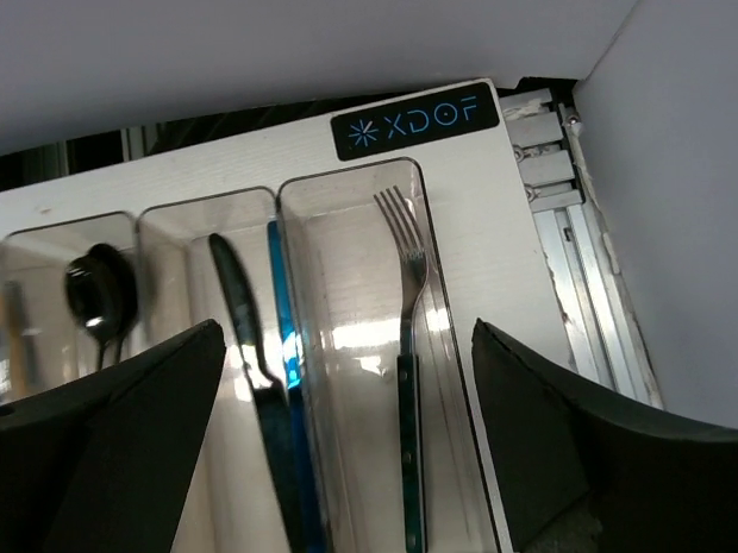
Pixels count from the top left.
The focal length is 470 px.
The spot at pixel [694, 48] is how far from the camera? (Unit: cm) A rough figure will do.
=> 21 cm
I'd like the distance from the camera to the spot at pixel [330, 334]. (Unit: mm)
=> 294 mm
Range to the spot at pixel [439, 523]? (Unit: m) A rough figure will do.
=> 0.27 m
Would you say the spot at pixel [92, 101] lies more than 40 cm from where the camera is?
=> No
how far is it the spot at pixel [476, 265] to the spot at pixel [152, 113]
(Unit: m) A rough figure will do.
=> 0.24 m
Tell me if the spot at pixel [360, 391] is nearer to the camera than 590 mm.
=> Yes
